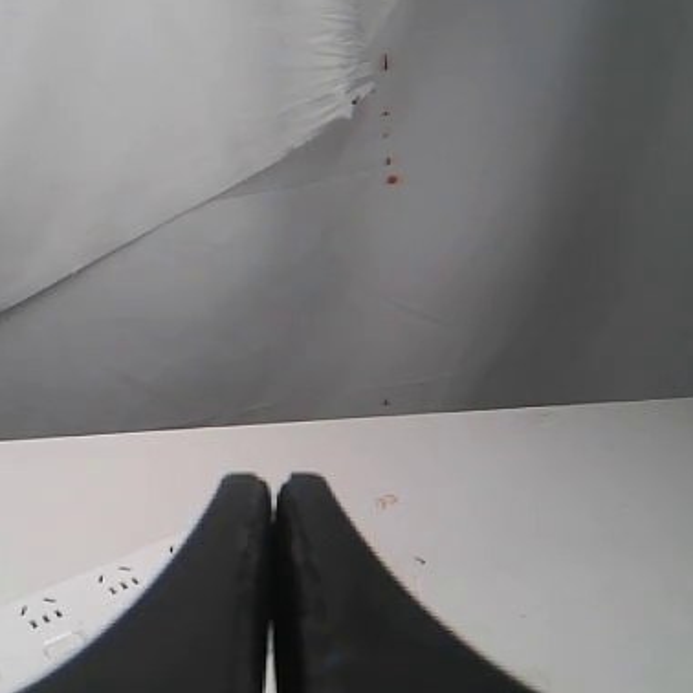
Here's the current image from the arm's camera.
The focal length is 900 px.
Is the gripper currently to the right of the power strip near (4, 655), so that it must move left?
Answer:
yes
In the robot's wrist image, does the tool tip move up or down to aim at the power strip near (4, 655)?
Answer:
Shift down, then it points at the power strip near (4, 655).
